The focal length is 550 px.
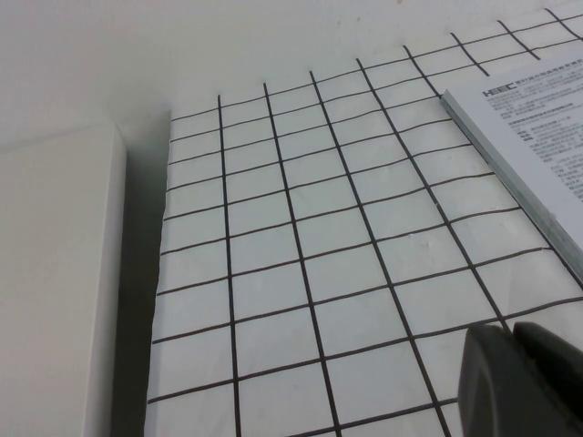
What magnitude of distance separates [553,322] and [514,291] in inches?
1.10

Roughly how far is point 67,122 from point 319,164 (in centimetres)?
28.3

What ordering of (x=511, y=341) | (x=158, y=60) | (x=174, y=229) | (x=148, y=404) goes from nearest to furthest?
(x=511, y=341) → (x=148, y=404) → (x=174, y=229) → (x=158, y=60)

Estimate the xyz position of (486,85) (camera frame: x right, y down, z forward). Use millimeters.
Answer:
(174, -124, 486)

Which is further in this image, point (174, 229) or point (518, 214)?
point (174, 229)

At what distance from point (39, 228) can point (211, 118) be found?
192 mm

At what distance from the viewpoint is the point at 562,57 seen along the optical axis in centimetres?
48.9

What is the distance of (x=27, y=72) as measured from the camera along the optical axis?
52.8cm

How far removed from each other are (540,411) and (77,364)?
0.33m

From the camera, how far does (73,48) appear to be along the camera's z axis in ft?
1.71

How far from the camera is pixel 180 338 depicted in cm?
35.3

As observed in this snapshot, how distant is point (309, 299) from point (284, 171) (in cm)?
14.6

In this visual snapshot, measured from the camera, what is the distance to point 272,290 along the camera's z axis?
1.196ft

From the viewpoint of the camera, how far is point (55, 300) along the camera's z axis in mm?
403

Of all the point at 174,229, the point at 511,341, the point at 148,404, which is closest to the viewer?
the point at 511,341

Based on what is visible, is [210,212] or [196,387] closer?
[196,387]

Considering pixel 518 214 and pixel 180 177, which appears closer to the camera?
pixel 518 214

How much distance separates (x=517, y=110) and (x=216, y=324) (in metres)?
0.29

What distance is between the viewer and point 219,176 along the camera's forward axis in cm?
47.8

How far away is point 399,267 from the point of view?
35.5 centimetres

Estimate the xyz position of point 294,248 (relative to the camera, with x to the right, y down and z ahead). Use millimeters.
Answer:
(5, 16, 390)

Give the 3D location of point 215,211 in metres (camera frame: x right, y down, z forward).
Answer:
(-0.058, -0.011, 0.442)

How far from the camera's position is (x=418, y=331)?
31.5 centimetres
